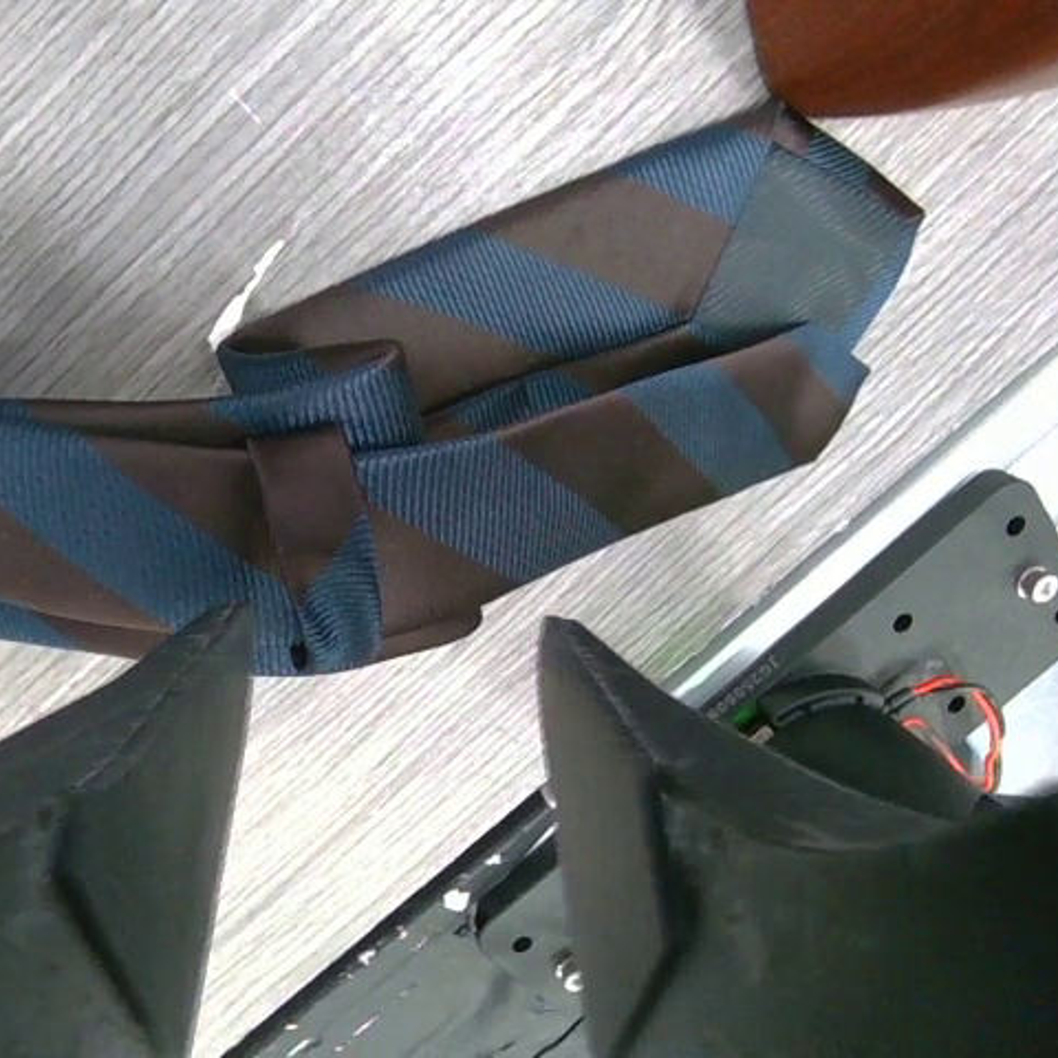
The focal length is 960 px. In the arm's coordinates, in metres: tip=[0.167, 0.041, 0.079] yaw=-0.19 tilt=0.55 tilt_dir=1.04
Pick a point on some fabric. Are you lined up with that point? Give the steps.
Fabric: at (580, 369)
Going straight down, the gripper lands at: (381, 620)
Offset right in the image ≈ 0.056 m
Offset up in the image ≈ 0.027 m
Image right, in the arm's axes = (cos(yaw), sin(yaw)) = (cos(-0.19), sin(-0.19)) = (0.982, -0.189)
Image up, in the arm's axes = (-sin(yaw), cos(yaw)) = (0.189, 0.982)
Move = offset right × image right + offset up × image up = 0.056 × (0.982, -0.189) + 0.027 × (0.189, 0.982) = (0.060, 0.016) m
Goal = tip + move = (0.167, 0.041) + (0.060, 0.016) = (0.227, 0.057) m
Length of the move = √(0.060² + 0.016²) = 0.062 m
Lined up (within 0.02 m)? 0.062 ≥ 0.02, so no
